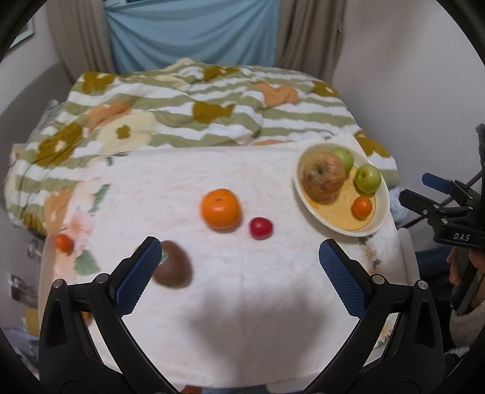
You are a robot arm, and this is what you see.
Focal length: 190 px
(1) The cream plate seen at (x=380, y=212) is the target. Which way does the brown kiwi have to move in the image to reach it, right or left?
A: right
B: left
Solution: A
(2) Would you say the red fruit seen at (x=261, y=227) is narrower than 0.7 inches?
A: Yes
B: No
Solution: B
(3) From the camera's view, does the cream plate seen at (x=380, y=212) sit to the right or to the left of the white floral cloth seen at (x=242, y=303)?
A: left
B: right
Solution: B
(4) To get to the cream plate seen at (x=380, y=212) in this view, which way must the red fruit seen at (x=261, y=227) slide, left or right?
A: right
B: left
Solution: A
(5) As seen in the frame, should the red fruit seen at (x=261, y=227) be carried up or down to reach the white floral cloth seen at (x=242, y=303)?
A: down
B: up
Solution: A
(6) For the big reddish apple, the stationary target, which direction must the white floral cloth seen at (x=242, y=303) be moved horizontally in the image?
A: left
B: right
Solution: B
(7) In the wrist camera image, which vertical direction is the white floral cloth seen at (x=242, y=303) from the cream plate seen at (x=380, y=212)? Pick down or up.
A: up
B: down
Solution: B
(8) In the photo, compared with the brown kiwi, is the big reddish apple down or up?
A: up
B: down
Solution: A
